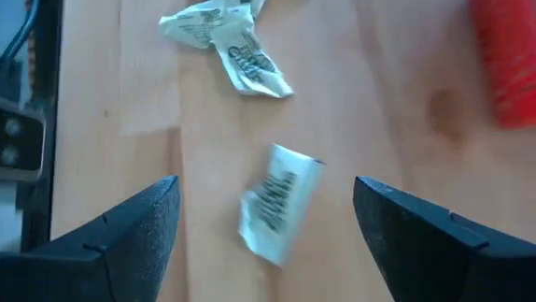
How wide does the lone sachet measure?
3.5 cm

how long is the thing, the lone sachet
5.9 cm

